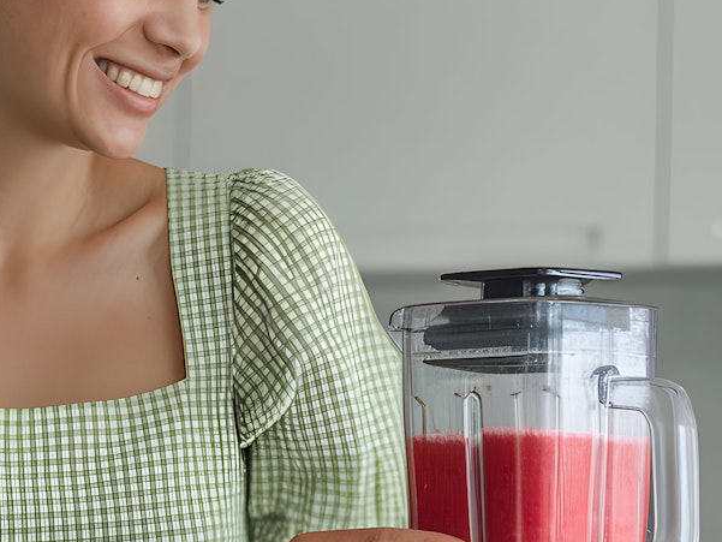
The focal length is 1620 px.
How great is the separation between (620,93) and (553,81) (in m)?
0.08

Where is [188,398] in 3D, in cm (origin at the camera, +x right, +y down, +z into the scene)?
(-9, 7, 88)

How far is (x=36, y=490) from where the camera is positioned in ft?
2.78

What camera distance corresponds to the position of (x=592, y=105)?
189 centimetres

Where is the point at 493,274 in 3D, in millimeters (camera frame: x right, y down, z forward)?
(55, 2, 692)

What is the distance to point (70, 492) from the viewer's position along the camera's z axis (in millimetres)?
847

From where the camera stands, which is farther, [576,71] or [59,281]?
[576,71]

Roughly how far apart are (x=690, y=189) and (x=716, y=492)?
0.46 meters

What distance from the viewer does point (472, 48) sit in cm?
192

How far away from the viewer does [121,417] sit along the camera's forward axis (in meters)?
0.86

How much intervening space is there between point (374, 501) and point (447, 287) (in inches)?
48.8

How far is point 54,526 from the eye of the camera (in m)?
0.85

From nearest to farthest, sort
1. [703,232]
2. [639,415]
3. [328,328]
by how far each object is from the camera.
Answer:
1. [639,415]
2. [328,328]
3. [703,232]

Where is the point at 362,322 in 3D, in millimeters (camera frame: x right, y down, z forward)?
(0, 29, 915)

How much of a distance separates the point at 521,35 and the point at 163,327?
3.59 feet

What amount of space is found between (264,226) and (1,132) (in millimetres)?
155

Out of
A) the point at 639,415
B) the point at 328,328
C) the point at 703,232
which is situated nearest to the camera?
the point at 639,415

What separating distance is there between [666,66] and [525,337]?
1244mm

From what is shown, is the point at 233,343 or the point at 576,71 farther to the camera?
the point at 576,71

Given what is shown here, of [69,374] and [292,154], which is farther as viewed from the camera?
[292,154]

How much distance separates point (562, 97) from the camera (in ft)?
6.23

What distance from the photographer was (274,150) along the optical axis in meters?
1.95

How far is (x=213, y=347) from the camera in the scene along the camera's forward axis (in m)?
0.89
